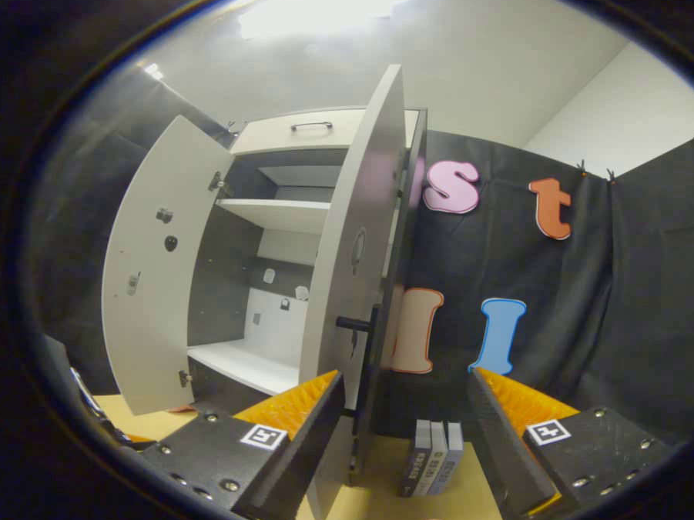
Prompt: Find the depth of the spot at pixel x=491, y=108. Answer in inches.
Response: 41.4 in

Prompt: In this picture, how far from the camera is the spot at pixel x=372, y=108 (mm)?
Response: 202 mm

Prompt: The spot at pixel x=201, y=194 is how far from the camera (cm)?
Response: 53.2 cm

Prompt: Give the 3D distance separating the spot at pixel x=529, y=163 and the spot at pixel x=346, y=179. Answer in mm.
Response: 851 mm

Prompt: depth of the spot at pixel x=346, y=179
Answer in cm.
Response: 18.9 cm

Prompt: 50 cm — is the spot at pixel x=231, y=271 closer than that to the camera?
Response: no

